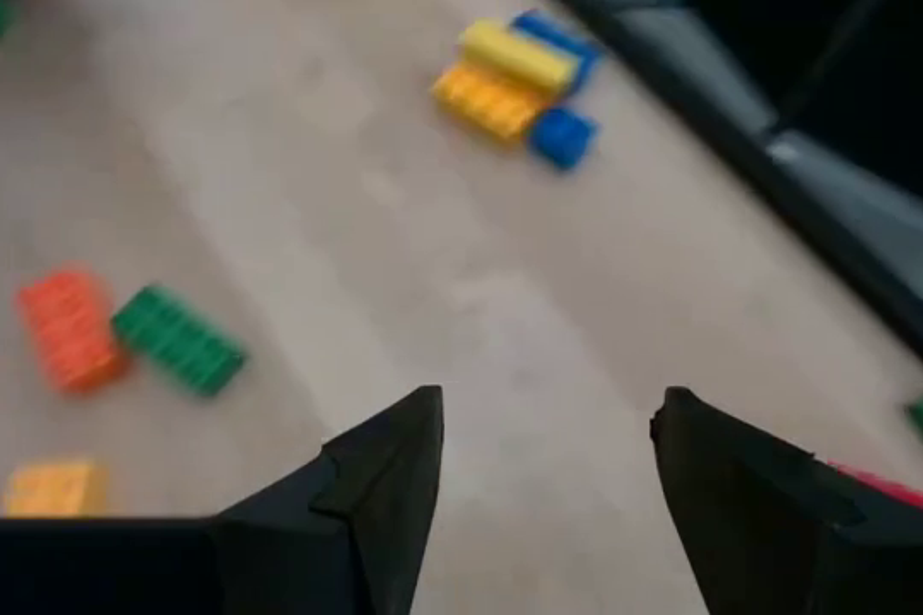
- Looking at the image, does the green block at (x=163, y=330) sit to the right of the end effector?
[A] Yes [B] No
- [B]
- Alignment to the yellow brick at (x=496, y=48), two components please: lateral and vertical.
[A] 0.013 meters to the left, then 0.089 meters up [B] 0.013 meters to the left, then 0.089 meters down
- [A]
- Is the gripper going to be short of the orange block at (x=64, y=301) even after moving 0.099 meters in the direction it points?
[A] Yes [B] No
- [A]
- How far in front of the tool tip does the yellow brick at (x=496, y=48) sit along the gripper's axis, ignoring sideways offset?
[A] 0.291 meters [B] 0.599 meters
- [A]
- How far must the end effector travel sideways and vertically to aim directly at the blue block at (x=561, y=135)?
[A] 0.028 meters to the left, then 0.037 meters up [B] 0.028 meters to the right, then 0.037 meters up [C] 0.028 meters to the right, then 0.037 meters down [D] 0.028 meters to the left, then 0.037 meters down
- [B]
